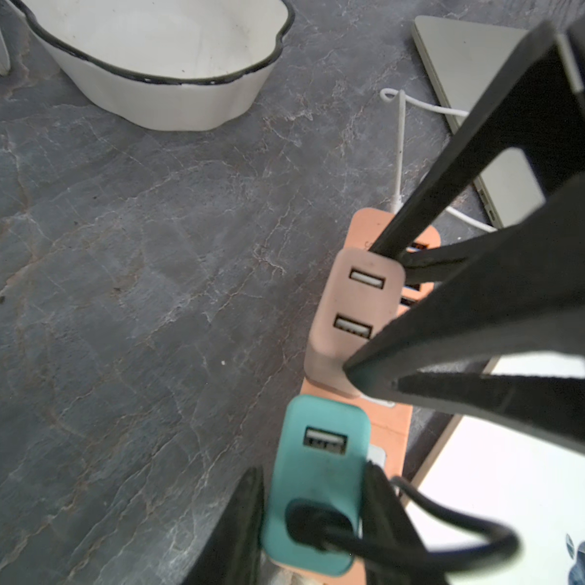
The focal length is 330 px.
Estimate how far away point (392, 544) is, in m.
0.066
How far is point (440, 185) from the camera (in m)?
0.099
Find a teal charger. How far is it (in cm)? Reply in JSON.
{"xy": [325, 429], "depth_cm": 9.3}
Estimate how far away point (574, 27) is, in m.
0.070
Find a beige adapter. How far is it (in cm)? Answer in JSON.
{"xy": [358, 307], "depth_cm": 10.7}
